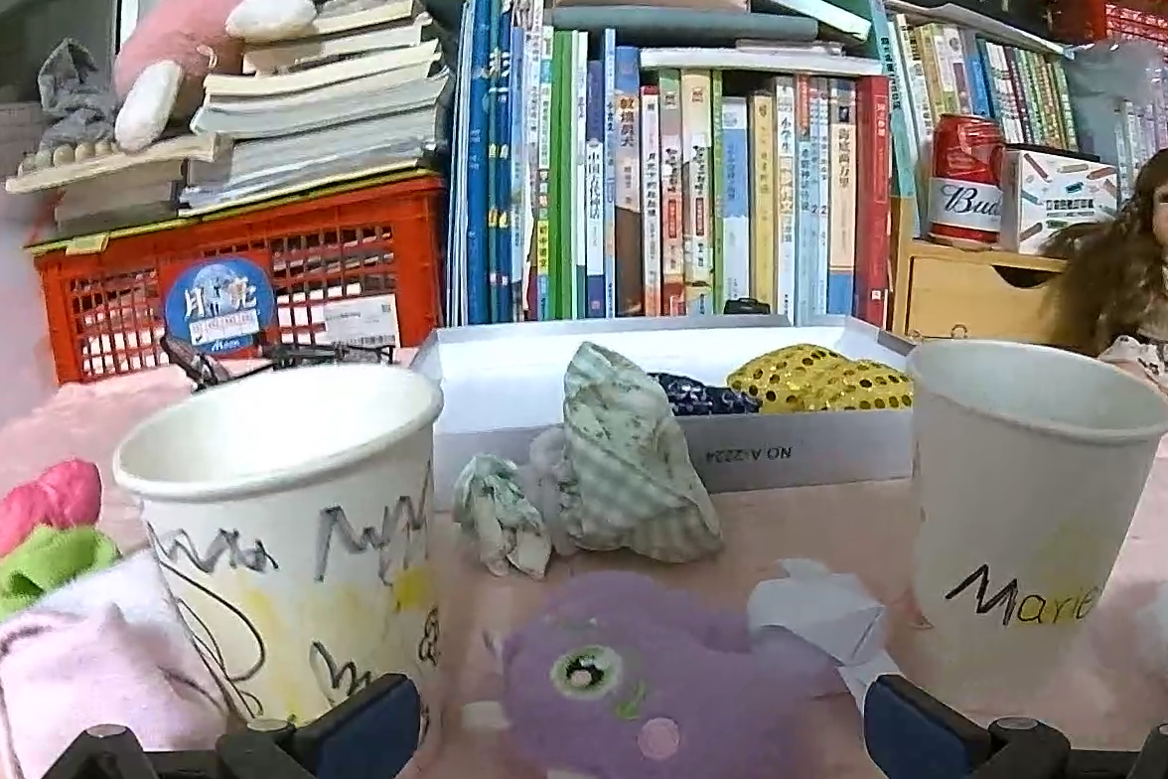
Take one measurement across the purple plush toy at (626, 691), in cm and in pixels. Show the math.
Physical size ≈ 6.5 cm
Edge pixels: (503, 674), (796, 715)
Size in the image = sqrt((796 - 503)^2 + (715 - 674)^2) = 296 px
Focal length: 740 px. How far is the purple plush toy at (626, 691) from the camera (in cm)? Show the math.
Depth = focal length * physical size / size in the image = 740 * 6.5 / 296 = 16.2 cm
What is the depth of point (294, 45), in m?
0.46
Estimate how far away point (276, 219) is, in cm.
48.4
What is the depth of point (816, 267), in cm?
60.9
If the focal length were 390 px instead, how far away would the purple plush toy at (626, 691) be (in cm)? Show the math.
Depth = focal length * physical size / size in the image = 390 * 6.5 / 296 = 8.6 cm
